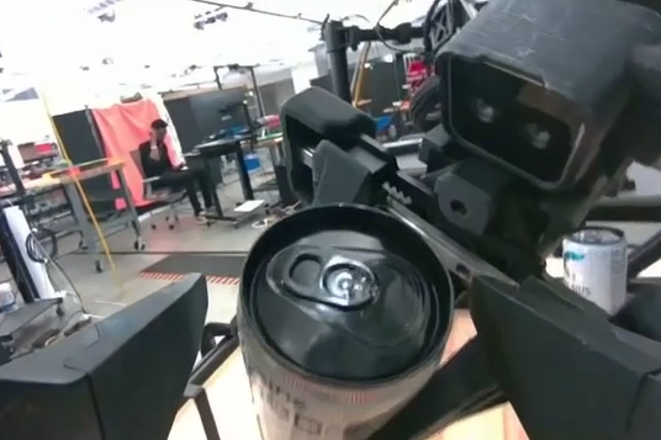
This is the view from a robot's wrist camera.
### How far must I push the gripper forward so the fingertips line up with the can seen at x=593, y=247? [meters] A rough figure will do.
I'd say 0.29 meters.

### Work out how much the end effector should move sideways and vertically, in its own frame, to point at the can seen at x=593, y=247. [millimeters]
It's 293 millimeters right and 111 millimeters down.

